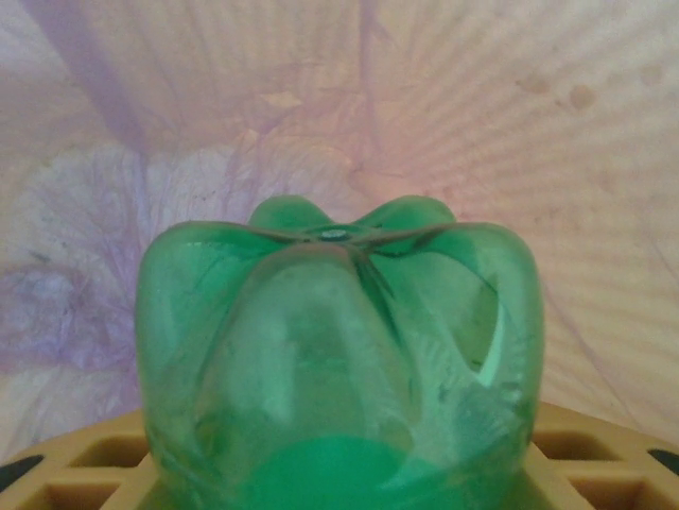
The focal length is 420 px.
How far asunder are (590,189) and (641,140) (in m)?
0.04

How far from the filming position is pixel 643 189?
249 mm

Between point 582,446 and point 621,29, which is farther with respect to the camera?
point 621,29

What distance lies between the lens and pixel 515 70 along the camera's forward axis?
23.4cm

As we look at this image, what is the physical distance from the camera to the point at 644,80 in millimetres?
244

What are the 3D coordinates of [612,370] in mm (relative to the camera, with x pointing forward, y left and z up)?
(250, -170, -72)

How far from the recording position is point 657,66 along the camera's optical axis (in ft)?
0.80

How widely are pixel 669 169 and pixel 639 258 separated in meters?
0.06

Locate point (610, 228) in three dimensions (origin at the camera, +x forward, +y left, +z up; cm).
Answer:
(24.8, -16.7, 1.4)

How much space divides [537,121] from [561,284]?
97 mm

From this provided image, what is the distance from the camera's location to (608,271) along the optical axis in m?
0.25

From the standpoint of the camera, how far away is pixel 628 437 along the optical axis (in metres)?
0.07

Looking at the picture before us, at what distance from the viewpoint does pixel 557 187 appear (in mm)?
242

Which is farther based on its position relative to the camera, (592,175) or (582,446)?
(592,175)

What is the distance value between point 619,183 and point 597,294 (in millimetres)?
68

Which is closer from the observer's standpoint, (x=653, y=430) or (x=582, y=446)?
(x=582, y=446)

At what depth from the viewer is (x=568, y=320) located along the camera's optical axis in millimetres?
248

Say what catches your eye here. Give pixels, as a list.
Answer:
- green bottle (340, 361)
